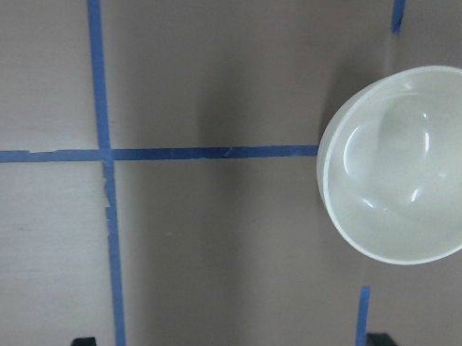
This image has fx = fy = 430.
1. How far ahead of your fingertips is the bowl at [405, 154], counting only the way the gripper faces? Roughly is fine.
25 cm
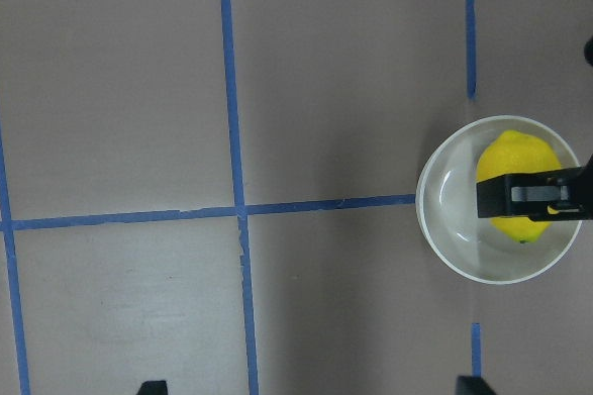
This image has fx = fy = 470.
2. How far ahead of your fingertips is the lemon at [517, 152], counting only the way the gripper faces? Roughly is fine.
24 cm
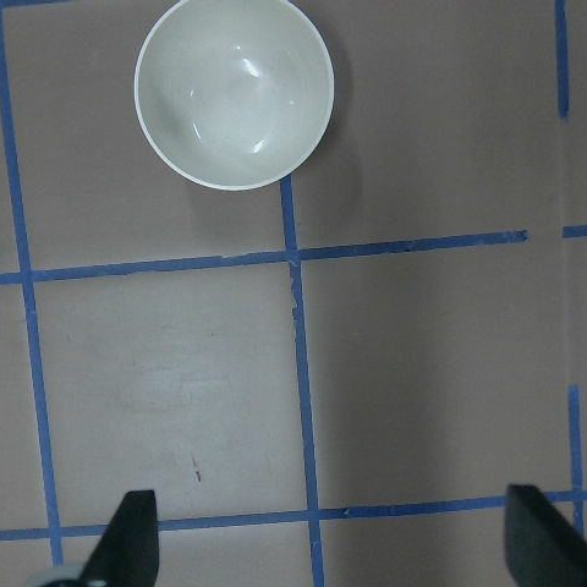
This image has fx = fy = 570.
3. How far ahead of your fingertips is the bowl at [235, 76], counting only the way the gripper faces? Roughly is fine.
35 cm
